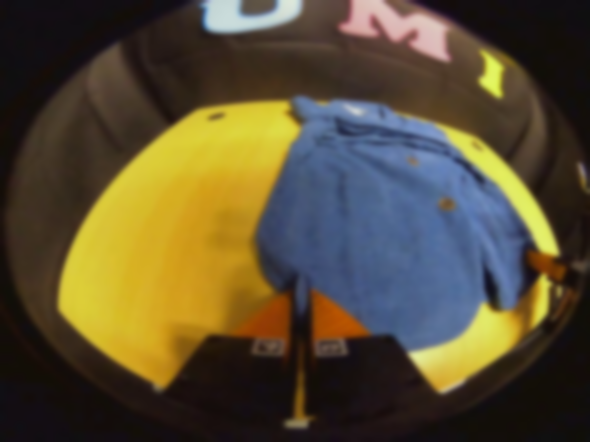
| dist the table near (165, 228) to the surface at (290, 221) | 0.16 m |
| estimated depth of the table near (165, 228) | 0.21 m |
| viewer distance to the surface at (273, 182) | 0.26 m |
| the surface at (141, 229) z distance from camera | 0.21 m |
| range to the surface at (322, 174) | 0.26 m |
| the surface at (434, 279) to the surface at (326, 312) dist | 0.12 m |
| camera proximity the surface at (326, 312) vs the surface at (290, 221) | The surface at (326, 312) |
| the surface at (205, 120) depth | 0.44 m |
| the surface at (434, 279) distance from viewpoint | 0.15 m |
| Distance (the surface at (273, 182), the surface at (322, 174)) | 0.07 m |
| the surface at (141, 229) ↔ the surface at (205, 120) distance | 0.41 m |
